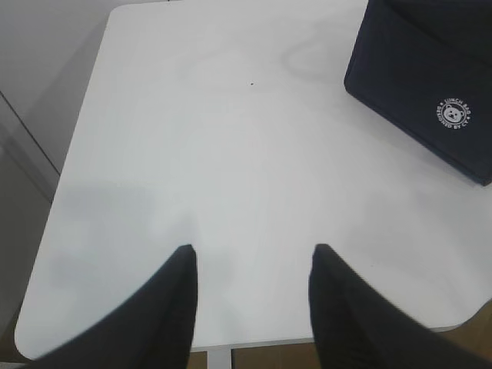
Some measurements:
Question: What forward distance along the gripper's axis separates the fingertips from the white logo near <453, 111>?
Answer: About 25.0 cm, forward only.

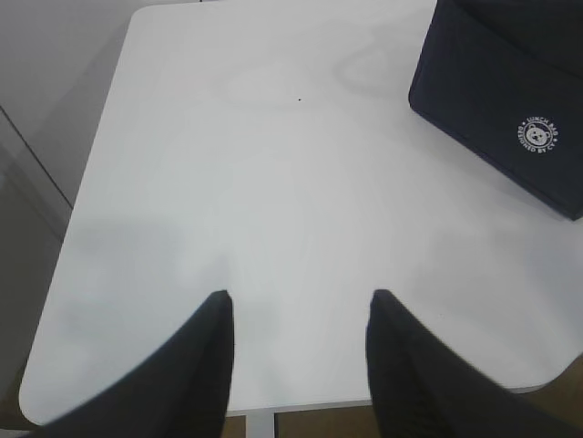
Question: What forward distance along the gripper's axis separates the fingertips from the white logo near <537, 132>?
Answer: About 25.2 cm, forward only.

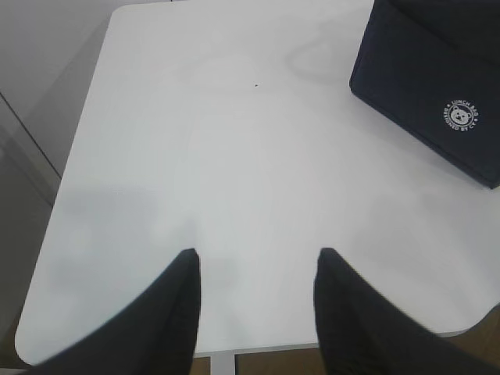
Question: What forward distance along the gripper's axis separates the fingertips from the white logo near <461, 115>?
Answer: About 25.1 cm, forward only.

